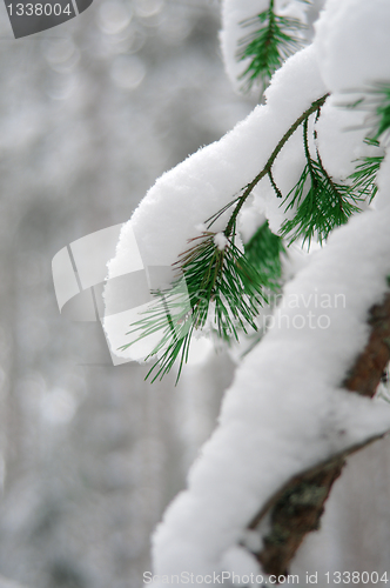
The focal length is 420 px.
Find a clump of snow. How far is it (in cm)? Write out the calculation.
Position in the image: (220, 169)
Edge pixels: (109, 271), (316, 64)
Size in pixels = sqrt((316 - 109)^2 + (271 - 64)^2) = 293 px
Actual size: about 20.0 cm
Distance = focal length * actual size / size in pixels = 420 * 20.0 / 293 = 28.7 cm
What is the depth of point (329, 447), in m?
0.195
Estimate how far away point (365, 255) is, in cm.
22.2
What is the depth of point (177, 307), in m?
0.272
